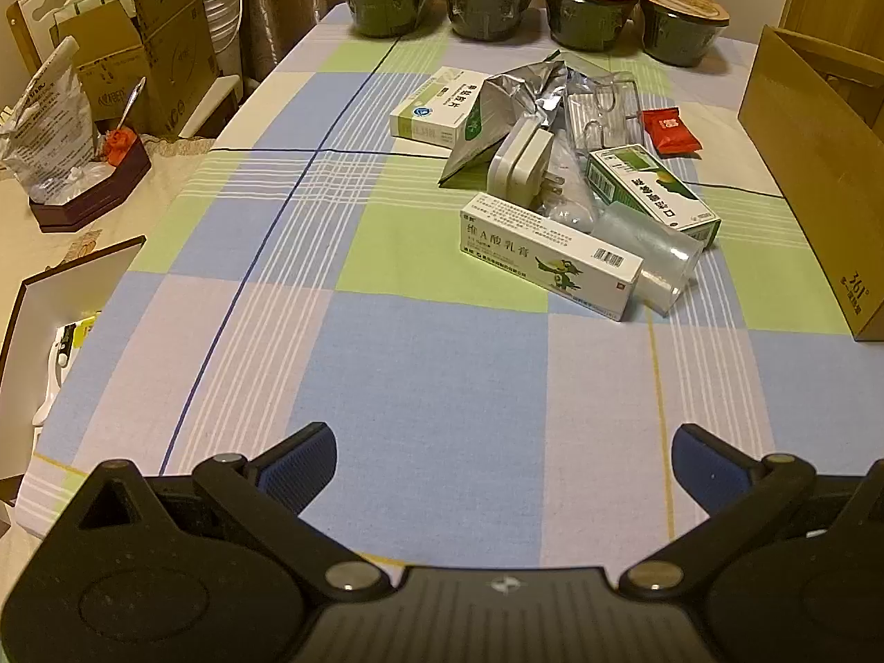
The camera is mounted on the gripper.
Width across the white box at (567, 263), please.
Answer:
4.3 centimetres
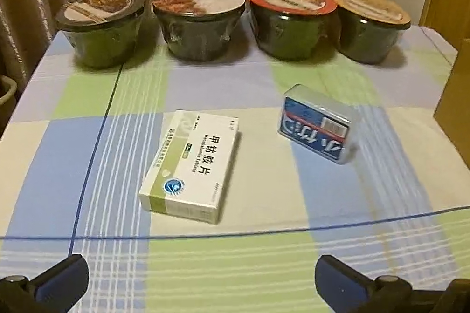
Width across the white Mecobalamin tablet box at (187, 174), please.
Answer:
7.0 centimetres
